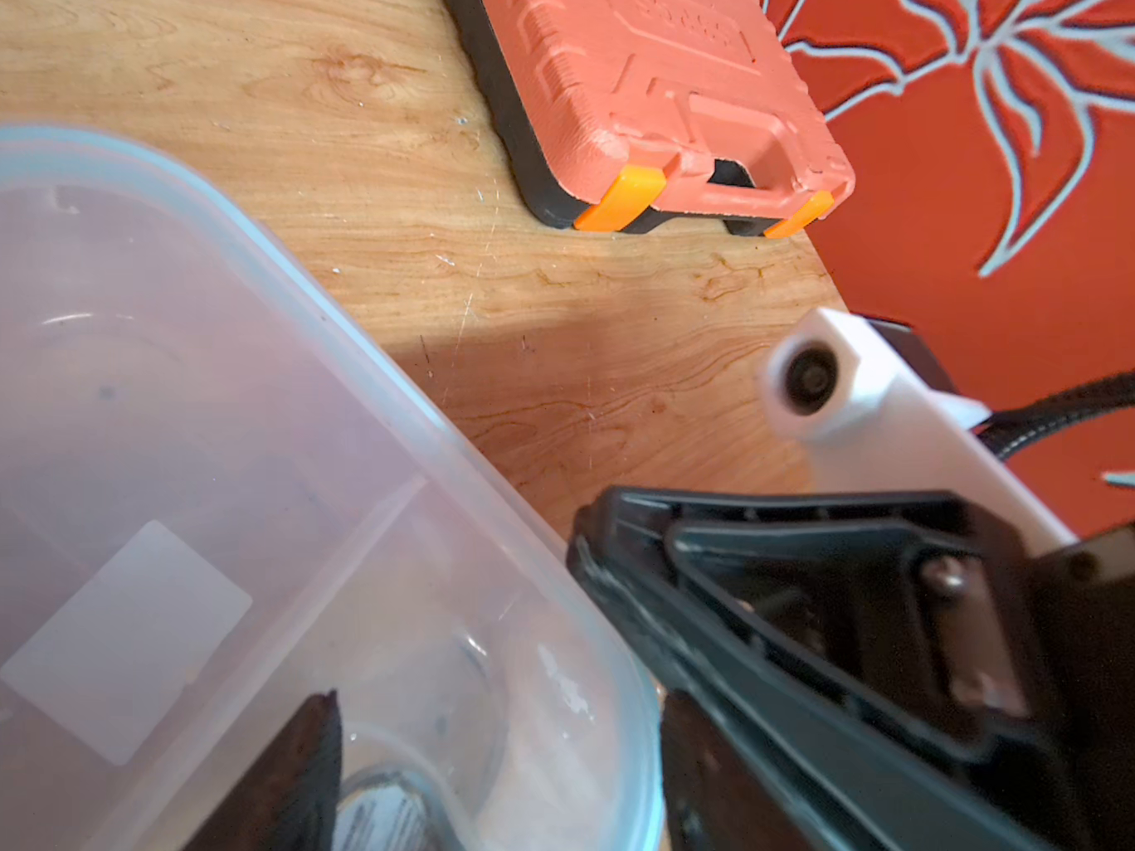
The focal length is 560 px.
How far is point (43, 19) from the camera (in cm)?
18.9
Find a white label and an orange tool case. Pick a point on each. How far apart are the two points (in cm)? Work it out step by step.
White label: pixel (104, 668), depth ≈ 13.6 cm
Orange tool case: pixel (657, 119), depth ≈ 26.9 cm
Offset across the image ≈ 25.8 cm
Depth offset = 26.9 − 13.6 = 13.3 cm
Straight-line distance = √(offset across the image² + depth offset²) = √(25.8² + 13.3²) = 29.0 cm
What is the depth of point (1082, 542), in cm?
11.5
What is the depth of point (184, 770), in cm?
13.7
